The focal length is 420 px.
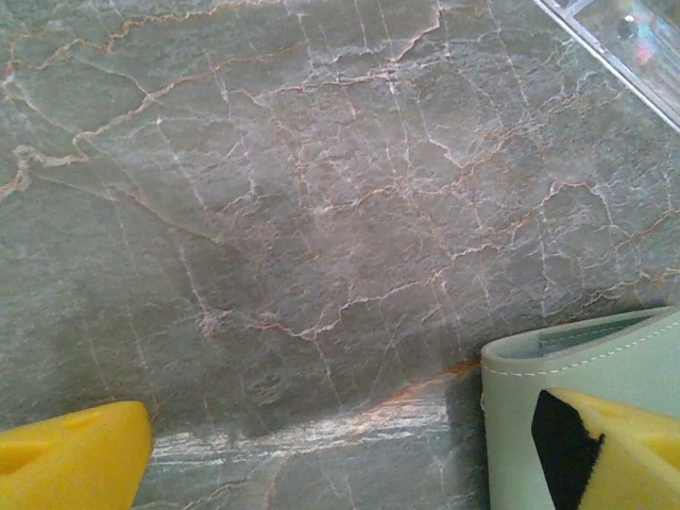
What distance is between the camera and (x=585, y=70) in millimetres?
121

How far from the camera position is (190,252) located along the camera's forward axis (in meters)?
0.101

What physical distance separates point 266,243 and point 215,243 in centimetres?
1.2

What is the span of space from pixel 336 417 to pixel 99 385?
0.060 m

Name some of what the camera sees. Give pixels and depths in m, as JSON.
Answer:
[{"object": "card holder", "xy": [521, 404], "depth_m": 0.106}]

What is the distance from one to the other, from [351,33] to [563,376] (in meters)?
0.102

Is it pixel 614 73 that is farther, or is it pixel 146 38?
pixel 614 73

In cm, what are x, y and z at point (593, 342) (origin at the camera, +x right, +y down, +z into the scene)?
(6.9, 2.3, 11.0)

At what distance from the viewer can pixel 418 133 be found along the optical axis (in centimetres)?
11.1

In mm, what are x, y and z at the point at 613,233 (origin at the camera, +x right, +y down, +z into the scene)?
(87, -7, 129)

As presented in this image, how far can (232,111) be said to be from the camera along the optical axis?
10.0 centimetres

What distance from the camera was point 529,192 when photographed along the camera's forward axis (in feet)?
0.396

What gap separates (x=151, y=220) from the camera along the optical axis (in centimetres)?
9.8

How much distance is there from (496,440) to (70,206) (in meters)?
0.122

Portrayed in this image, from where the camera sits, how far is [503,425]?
110 millimetres

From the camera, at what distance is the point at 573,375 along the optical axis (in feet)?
0.350

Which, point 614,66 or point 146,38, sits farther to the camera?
point 614,66

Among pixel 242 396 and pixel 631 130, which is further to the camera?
pixel 631 130
